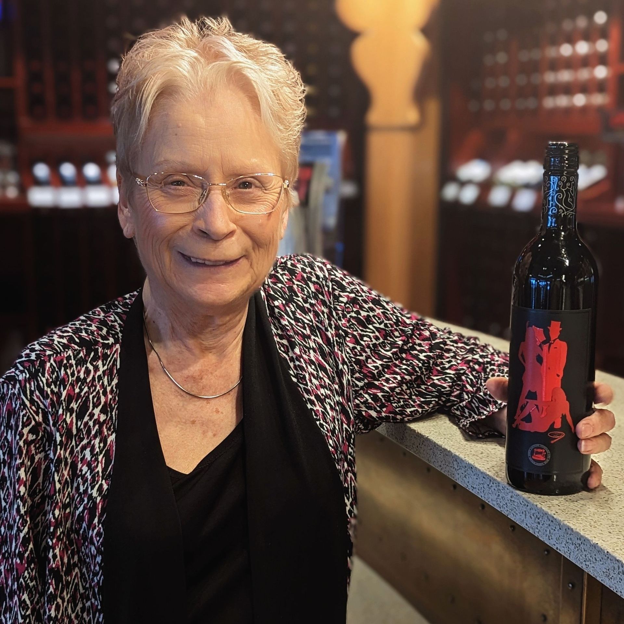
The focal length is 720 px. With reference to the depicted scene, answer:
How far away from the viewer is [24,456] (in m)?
1.06

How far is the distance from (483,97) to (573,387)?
15.4 ft

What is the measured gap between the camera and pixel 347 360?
133cm

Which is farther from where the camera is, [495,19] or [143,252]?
[495,19]

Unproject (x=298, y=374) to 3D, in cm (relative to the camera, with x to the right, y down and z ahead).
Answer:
(-2, 11, 128)

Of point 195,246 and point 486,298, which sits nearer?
point 195,246

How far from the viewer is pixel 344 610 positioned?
129 centimetres

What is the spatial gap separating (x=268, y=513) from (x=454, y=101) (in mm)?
4836

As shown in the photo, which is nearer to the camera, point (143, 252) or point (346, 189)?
point (143, 252)

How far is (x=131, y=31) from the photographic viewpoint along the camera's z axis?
4.89 m

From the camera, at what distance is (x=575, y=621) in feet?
3.54

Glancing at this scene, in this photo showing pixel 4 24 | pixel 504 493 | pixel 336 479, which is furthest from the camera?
pixel 4 24

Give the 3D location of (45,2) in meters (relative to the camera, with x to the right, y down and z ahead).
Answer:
(-1.72, -2.00, 4.67)

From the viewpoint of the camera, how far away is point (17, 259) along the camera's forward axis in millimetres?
4848

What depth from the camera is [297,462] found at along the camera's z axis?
3.93ft

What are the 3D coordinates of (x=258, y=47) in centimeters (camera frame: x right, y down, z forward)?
(-9, -44, 119)

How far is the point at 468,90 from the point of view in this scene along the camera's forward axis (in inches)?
211

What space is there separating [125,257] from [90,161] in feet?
2.26

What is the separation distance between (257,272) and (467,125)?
4.58m

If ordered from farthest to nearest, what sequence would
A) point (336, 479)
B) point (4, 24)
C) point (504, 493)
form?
point (4, 24) → point (336, 479) → point (504, 493)

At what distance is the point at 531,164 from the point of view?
4.78 m

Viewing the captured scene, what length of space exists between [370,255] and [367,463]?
155 inches

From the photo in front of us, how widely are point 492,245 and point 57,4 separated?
10.8ft
